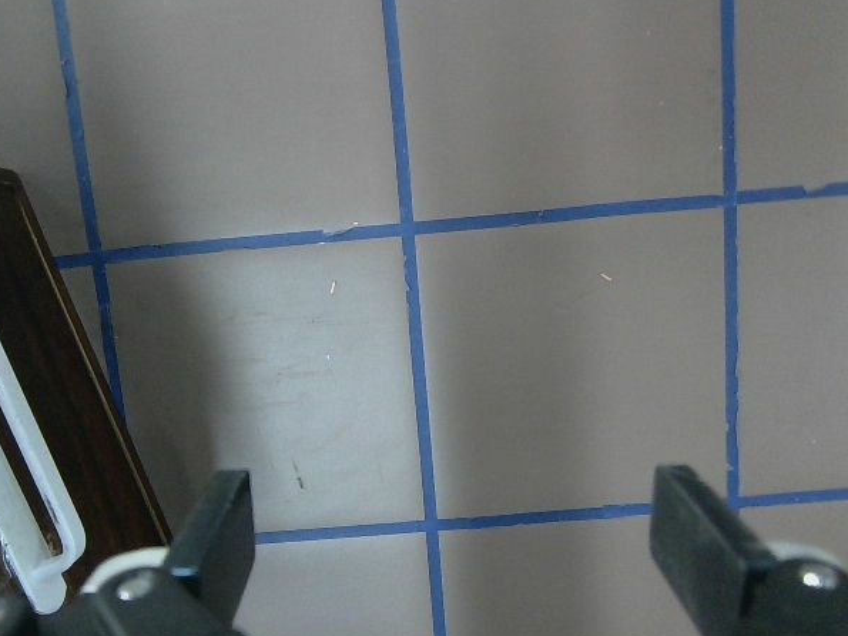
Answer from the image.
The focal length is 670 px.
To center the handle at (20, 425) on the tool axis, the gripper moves 218 millimetres left and 55 millimetres down.
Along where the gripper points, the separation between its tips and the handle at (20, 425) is 180 millimetres.
